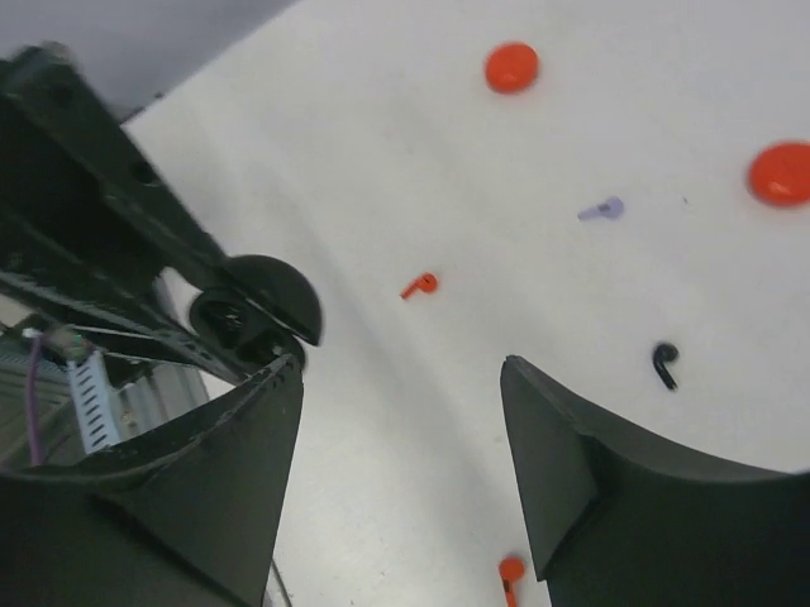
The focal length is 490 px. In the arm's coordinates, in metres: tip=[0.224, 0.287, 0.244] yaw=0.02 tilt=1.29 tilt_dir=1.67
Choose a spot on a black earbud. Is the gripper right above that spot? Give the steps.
Black earbud: pixel (665, 353)
Going straight down, the gripper lands at: (492, 450)
Offset right in the image ≈ 0.123 m
Offset up in the image ≈ 0.060 m
Image right, in the arm's axes = (cos(yaw), sin(yaw)) = (cos(0.02), sin(0.02)) = (1.000, 0.020)
Image up, in the arm's axes = (-sin(yaw), cos(yaw)) = (-0.020, 1.000)
Move = offset right × image right + offset up × image up = 0.123 × (1.000, 0.020) + 0.060 × (-0.020, 1.000) = (0.122, 0.062) m
New position = tip + move = (0.224, 0.287) + (0.122, 0.062) = (0.346, 0.349) m
Length of the move = √(0.122² + 0.062²) = 0.137 m
Lined up (within 0.02 m)? 0.137 ≥ 0.02, so no
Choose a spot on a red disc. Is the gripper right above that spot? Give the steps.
Red disc: pixel (780, 170)
Going straight down, the gripper lands at: (492, 450)
Offset right in the image ≈ 0.218 m
Offset up in the image ≈ 0.181 m
Image right, in the arm's axes = (cos(yaw), sin(yaw)) = (cos(0.02), sin(0.02)) = (1.000, 0.020)
Image up, in the arm's axes = (-sin(yaw), cos(yaw)) = (-0.020, 1.000)
Move = offset right × image right + offset up × image up = 0.218 × (1.000, 0.020) + 0.181 × (-0.020, 1.000) = (0.214, 0.185) m
New position = tip + move = (0.224, 0.287) + (0.214, 0.185) = (0.438, 0.472) m
Length of the move = √(0.214² + 0.185²) = 0.283 m
Lined up (within 0.02 m)? 0.283 ≥ 0.02, so no
